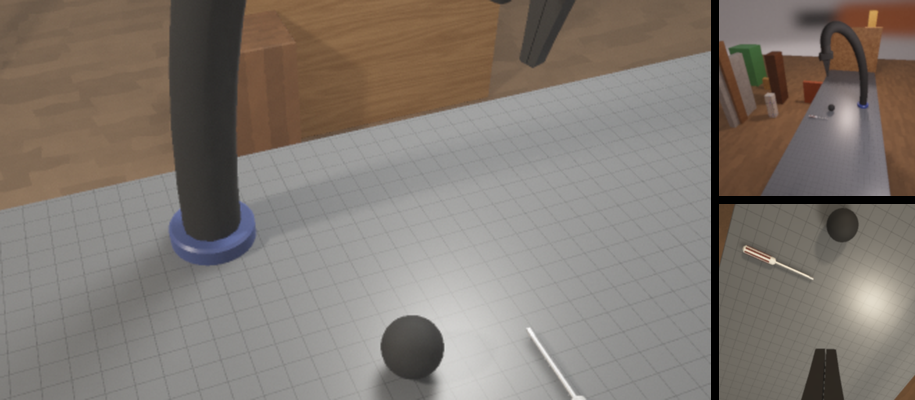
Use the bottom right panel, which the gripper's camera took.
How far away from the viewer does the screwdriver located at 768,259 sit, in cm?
It's about 40 centimeters away.
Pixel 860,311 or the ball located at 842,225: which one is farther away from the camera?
Pixel 860,311, I'd say.
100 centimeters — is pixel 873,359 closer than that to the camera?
Yes
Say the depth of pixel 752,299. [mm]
About 446 millimeters.
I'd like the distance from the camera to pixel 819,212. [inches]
Approximately 15 inches.
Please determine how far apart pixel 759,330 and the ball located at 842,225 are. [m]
Best guess: 0.30 meters.
